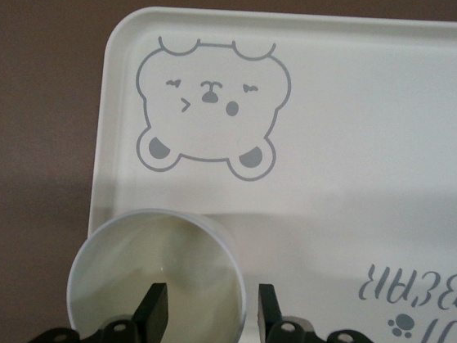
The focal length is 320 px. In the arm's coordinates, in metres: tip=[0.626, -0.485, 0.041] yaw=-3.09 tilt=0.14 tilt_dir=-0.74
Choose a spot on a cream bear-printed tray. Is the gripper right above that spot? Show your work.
Cream bear-printed tray: at (329, 137)
Going straight down, the gripper lands at: (220, 290)
Error right in the image ≈ 0.072 m
Error up in the image ≈ 0.095 m
Image right, in the arm's axes = (cos(yaw), sin(yaw)) = (cos(-3.09), sin(-3.09)) = (-0.999, -0.052)
Image up, in the arm's axes = (-sin(yaw), cos(yaw)) = (0.052, -0.999)
Move = error right × image right + error up × image up = 0.072 × (-0.999, -0.052) + 0.095 × (0.052, -0.999) = (-0.067, -0.099) m
Goal = tip + move = (0.626, -0.485) + (-0.067, -0.099) = (0.559, -0.584) m
Length of the move = √((-0.067)² + (-0.099)²) = 0.120 m
Lined up (within 0.02 m)? 0.120 ≥ 0.02, so no
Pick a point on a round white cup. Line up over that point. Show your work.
Round white cup: at (141, 249)
Going straight down, the gripper lands at: (220, 290)
Error right in the image ≈ -0.046 m
Error up in the image ≈ 0.029 m
Image right, in the arm's axes = (cos(yaw), sin(yaw)) = (cos(-3.09), sin(-3.09)) = (-0.999, -0.052)
Image up, in the arm's axes = (-sin(yaw), cos(yaw)) = (0.052, -0.999)
Move = error right × image right + error up × image up = -0.046 × (-0.999, -0.052) + 0.029 × (0.052, -0.999) = (0.047, -0.027) m
Goal = tip + move = (0.626, -0.485) + (0.047, -0.027) = (0.673, -0.512) m
Length of the move = √(0.047² + (-0.027)²) = 0.054 m
Lined up already (within 0.02 m)? 0.054 ≥ 0.02, so no
